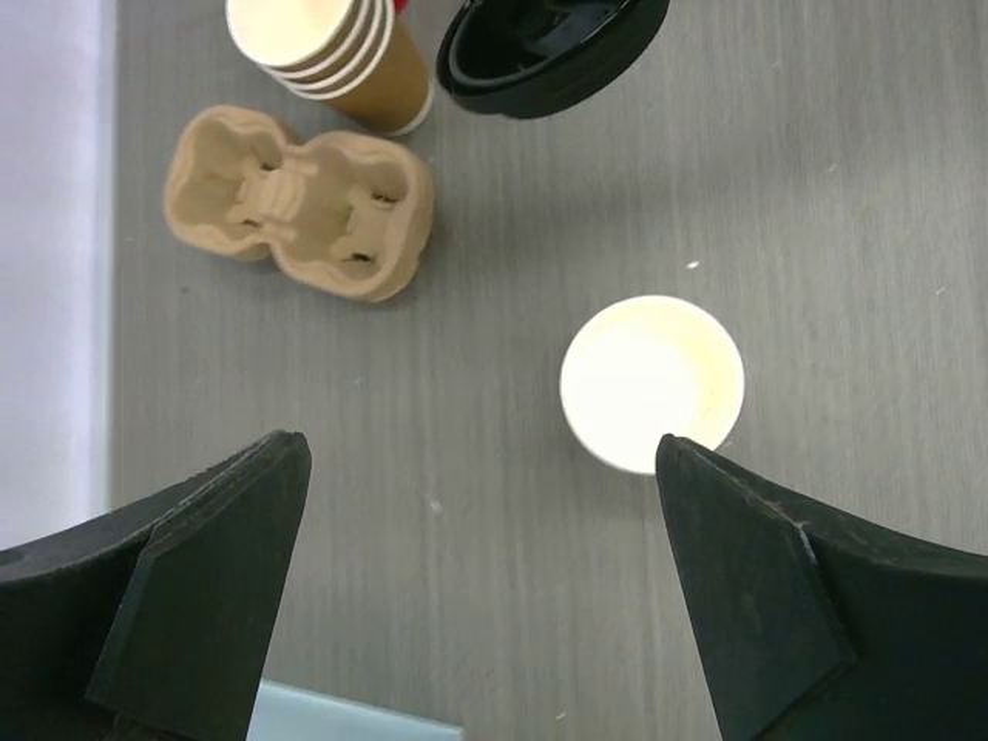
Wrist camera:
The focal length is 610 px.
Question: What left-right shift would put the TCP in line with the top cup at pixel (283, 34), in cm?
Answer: left by 11.5 cm

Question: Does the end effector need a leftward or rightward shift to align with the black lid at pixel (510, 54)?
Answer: right

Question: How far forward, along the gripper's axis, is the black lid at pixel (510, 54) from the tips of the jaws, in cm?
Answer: ~16.0 cm

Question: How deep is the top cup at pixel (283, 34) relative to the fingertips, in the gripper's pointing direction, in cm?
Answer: ~28.6 cm

